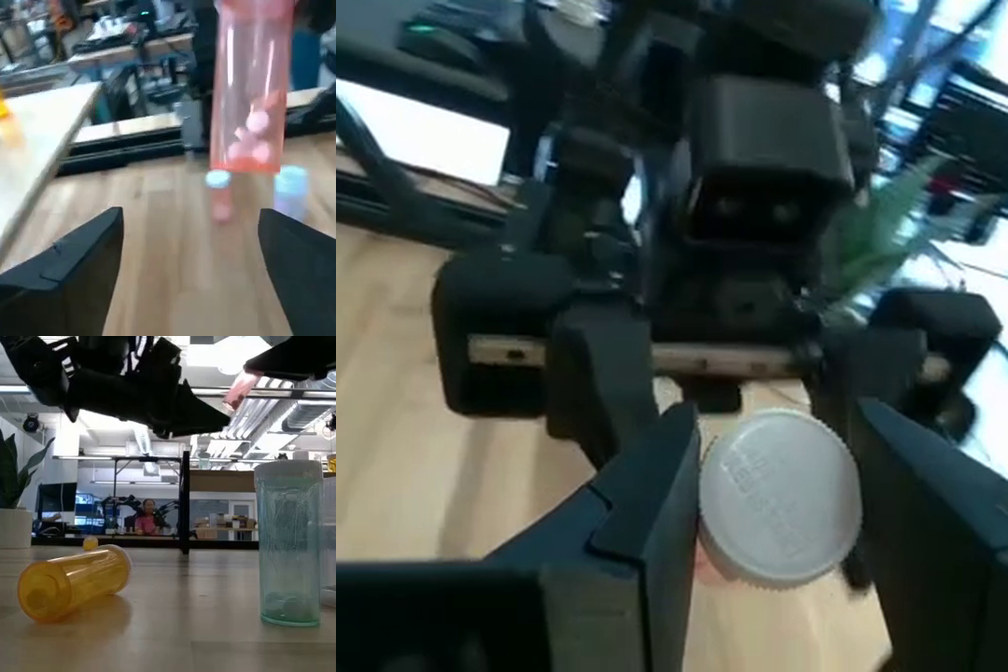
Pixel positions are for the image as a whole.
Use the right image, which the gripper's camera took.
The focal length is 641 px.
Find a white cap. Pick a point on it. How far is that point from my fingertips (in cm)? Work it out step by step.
Where the fingertips would meet: at (781, 427), depth ~ 10.9 cm
White cap: at (776, 495), depth ~ 9.1 cm
Forward = object depth - fingertip depth = 9.1 - 10.9 = -1.8 cm
Right of the fingertips ~ -0.2 cm
Down from the fingertips ~ 0.7 cm
Straight-line distance = sqrt(forward**2 + right**2 + down**2) = sqrt((-1.8)**2 + (-0.2)**2 + 0.7**2) = 1.9 cm
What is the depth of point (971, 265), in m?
4.024
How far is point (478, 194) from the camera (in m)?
0.721
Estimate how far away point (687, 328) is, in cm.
21.0
